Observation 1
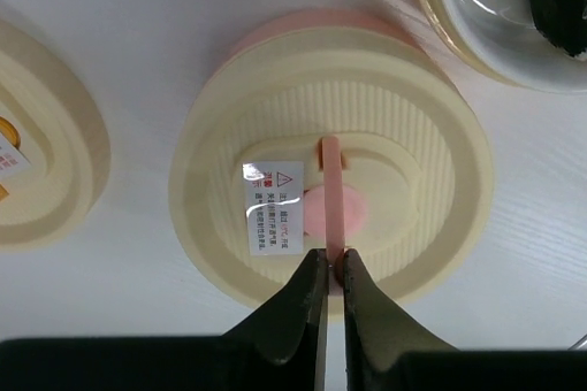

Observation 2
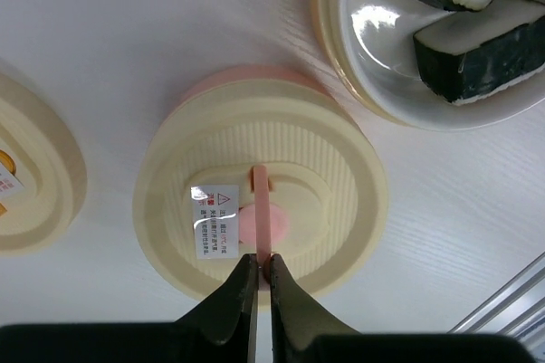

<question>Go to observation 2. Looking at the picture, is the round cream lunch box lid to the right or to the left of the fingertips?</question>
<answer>Left.</answer>
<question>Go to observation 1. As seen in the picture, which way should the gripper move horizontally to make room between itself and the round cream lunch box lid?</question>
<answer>Right.</answer>
